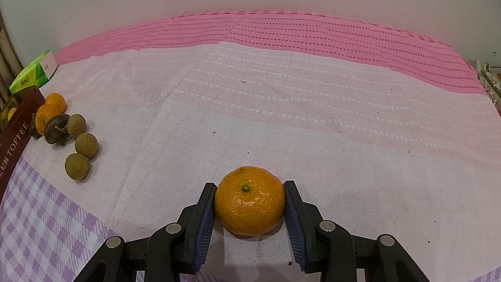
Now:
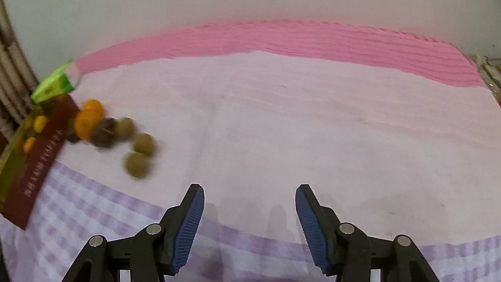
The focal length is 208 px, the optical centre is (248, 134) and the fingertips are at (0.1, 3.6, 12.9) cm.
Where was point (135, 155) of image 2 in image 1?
[74, 157]
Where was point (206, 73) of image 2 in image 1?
[165, 67]
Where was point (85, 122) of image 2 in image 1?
[43, 118]
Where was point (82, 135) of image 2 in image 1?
[40, 131]
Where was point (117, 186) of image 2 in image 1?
[61, 187]
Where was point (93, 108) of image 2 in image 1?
[53, 103]
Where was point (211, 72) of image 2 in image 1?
[170, 66]
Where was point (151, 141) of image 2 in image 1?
[91, 142]
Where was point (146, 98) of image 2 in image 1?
[103, 93]
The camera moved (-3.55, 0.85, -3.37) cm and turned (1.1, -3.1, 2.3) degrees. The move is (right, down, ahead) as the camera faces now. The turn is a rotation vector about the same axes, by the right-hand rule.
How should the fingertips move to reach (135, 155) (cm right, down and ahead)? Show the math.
In image 1: (74, 157)
Lens distortion: too large to triangulate
Depth ≈ 17.1 cm
Right of the camera ≈ -10.5 cm
Down from the camera ≈ 2.0 cm
Offset = (right, down, depth) - fingertips = (-10.5, 2.0, 17.1) - (0.1, 3.6, 12.9) = (-10.6, -1.6, 4.2) cm
Between the fingers? no
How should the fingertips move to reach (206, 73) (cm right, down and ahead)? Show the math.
In image 1: (165, 67)
Lens distortion: too large to triangulate
Depth ≈ 27.7 cm
Right of the camera ≈ -5.9 cm
Down from the camera ≈ -8.5 cm
Offset = (right, down, depth) - fingertips = (-5.9, -8.5, 27.7) - (0.1, 3.6, 12.9) = (-6.0, -12.1, 14.8) cm
Between the fingers? no
